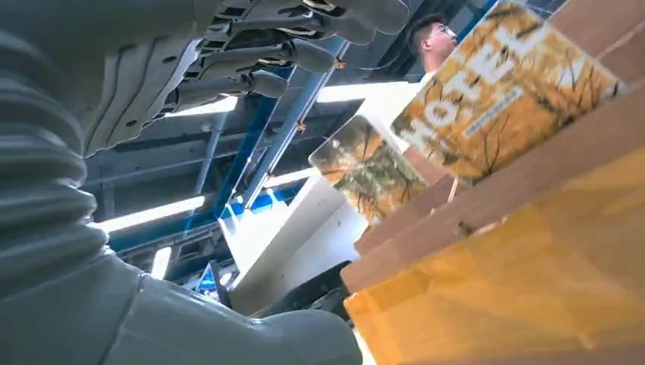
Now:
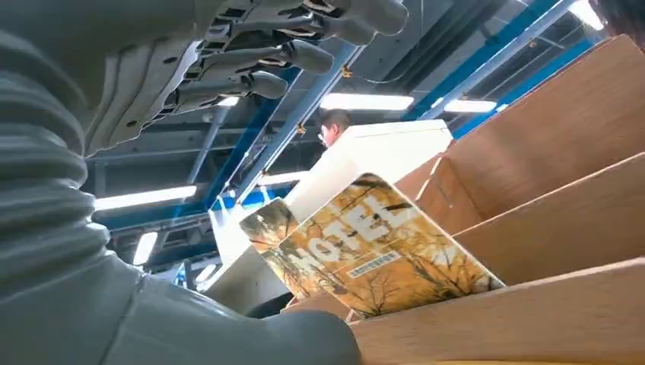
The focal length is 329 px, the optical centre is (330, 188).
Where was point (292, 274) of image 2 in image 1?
[368, 198]
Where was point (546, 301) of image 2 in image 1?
out of view
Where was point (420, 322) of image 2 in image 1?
[541, 156]
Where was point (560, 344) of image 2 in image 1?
out of view
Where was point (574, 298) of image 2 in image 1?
out of view
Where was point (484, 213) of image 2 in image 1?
hidden
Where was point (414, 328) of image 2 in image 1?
[535, 164]
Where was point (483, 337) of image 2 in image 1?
[615, 138]
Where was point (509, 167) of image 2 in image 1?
hidden
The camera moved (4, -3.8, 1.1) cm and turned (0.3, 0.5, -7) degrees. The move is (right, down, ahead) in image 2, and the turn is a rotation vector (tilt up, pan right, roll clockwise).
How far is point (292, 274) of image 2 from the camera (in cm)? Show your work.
Same point in image 1: (368, 198)
Lens distortion: small
With the camera's turn undone = (368, 198) rotated by (-0.3, -0.5, 7) degrees = (364, 204)
Disparity in x = 364 - 292 = 72 px
Pixels from centre = 364 - 330 = 34 px
Depth = (focal length * move right - pixels from centre * move ahead) / disparity = (329 * 4 - 34 * 1.1) / 72 = (1316 - 37.4) / 72 = 1278.6 / 72 = 17.8 cm
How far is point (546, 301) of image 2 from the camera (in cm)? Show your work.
Same point in image 1: out of view, so can't triangulate
Depth by eye: about 6.4 cm
